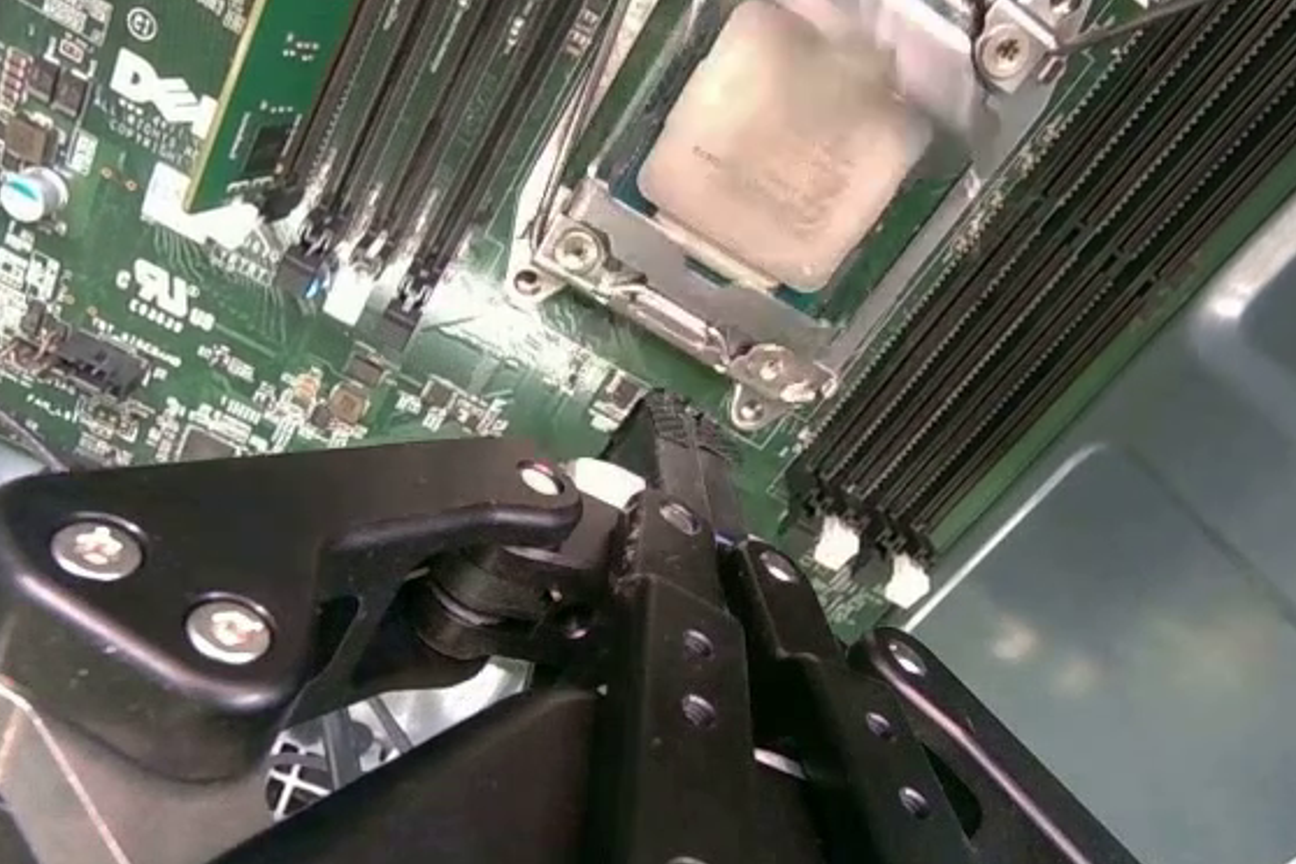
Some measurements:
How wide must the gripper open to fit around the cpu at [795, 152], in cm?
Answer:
It's about 4.3 cm across.
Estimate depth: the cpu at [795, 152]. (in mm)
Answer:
Around 166 mm.
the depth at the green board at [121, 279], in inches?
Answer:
It's about 7.4 in away.
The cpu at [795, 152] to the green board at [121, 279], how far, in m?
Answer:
About 0.137 m, straight-line.
